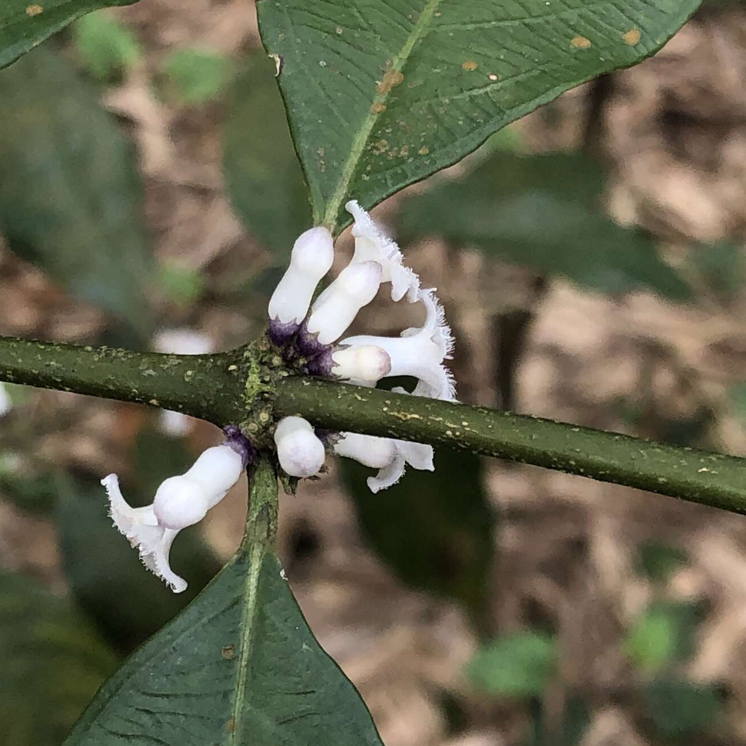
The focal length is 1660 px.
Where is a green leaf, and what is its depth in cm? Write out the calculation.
Position in the image: (543, 222)
Edge pixels: (406, 201), (689, 289)
Size in the image = √((689 - 406)² + (289 - 201)²) = 296 px
Real size ≈ 4.0 cm
Depth = focal length × real size / size in the image = 1660 × 4.0 / 296 = 22.4 cm
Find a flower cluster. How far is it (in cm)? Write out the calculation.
Position in the image: (318, 358)
Edge pixels: (147, 563), (415, 274)
Size in the image = √((415 - 147)² + (563 - 274)²) = 394 px
Real size ≈ 2.7 cm
Depth = focal length × real size / size in the image = 1660 × 2.7 / 394 = 11.4 cm
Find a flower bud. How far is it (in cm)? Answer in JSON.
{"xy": [300, 281], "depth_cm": 11.4}
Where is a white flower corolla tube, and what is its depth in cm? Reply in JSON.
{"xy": [174, 508], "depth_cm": 11.1}
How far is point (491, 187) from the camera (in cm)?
23.1
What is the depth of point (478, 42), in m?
0.126
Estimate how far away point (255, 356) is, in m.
0.111
